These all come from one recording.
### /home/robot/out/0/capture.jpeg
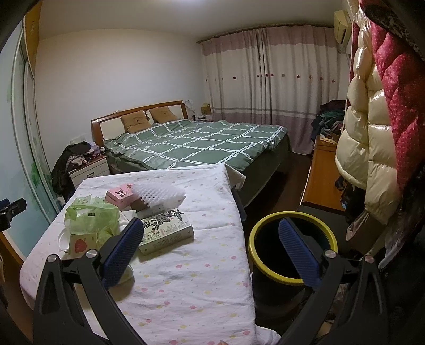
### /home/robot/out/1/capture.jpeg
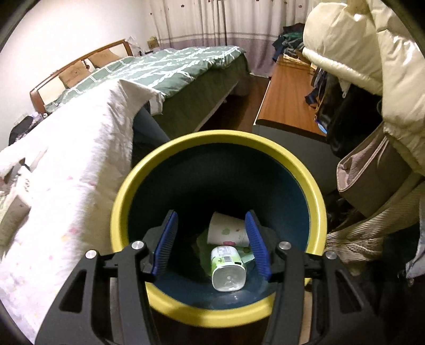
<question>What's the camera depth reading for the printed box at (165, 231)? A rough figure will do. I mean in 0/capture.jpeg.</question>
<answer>Estimated at 0.3 metres.</answer>
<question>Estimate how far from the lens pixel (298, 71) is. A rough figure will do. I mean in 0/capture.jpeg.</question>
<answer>Its depth is about 2.1 metres.</answer>
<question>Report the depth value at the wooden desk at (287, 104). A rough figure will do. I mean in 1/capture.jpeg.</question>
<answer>Its depth is about 0.5 metres.</answer>
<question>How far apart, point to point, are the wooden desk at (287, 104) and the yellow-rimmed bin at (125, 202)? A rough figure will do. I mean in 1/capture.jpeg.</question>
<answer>The distance is about 0.6 metres.</answer>
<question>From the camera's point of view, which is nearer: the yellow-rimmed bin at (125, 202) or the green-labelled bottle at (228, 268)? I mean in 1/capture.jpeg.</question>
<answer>It looks like the yellow-rimmed bin is nearer.</answer>
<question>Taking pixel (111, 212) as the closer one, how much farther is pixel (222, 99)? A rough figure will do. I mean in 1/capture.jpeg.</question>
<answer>That's about 1.1 metres.</answer>
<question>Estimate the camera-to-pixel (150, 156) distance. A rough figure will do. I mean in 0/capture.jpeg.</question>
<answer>I'd estimate 1.4 metres.</answer>
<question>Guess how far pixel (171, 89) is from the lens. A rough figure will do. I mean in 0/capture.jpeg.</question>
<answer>Approximately 2.9 metres.</answer>
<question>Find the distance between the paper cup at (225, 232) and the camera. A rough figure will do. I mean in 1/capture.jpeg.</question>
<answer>0.3 metres or so.</answer>
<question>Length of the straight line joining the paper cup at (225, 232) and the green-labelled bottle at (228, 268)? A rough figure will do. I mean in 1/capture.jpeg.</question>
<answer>Close to 0.1 metres.</answer>
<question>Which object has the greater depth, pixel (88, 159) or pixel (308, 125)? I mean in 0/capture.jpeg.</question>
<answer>Pixel (308, 125) is further.</answer>
